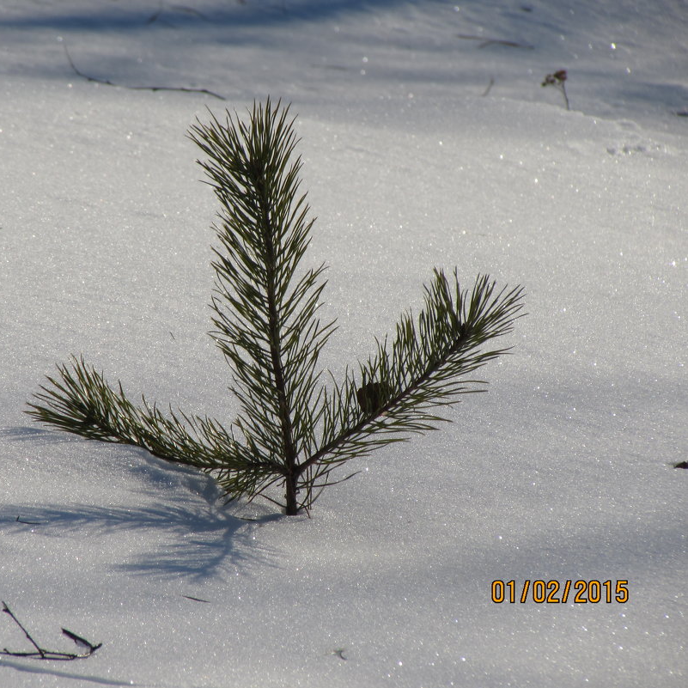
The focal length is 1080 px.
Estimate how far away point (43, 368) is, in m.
1.01
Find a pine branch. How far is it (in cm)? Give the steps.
Location: (287, 342)
Edges: (30, 404), (518, 291)
Size in the image = sqrt((518 - 30)^2 + (404 - 291)^2) = 501 px
Real size: about 38.7 cm
Depth = focal length * real size / size in the image = 1080 * 38.7 / 501 = 83.4 cm
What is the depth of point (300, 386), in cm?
83.9
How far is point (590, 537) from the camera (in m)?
0.84
